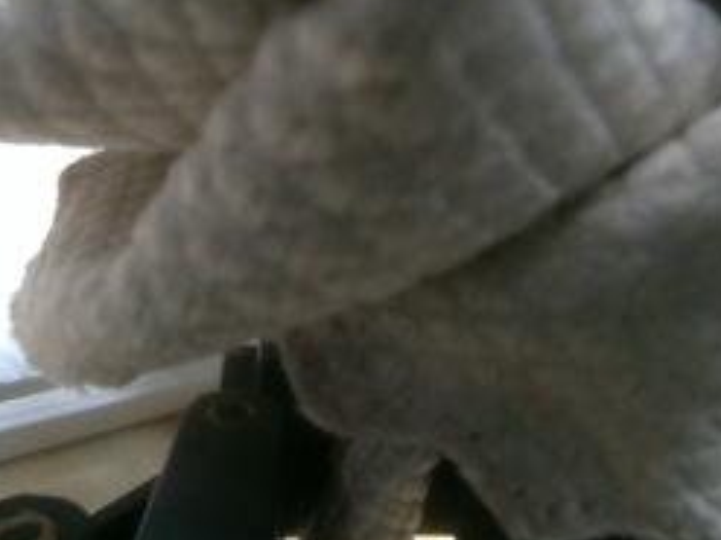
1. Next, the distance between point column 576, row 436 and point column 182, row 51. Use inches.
around 1.9 inches
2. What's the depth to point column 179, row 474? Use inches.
around 2.6 inches
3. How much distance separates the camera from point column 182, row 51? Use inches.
around 2.0 inches
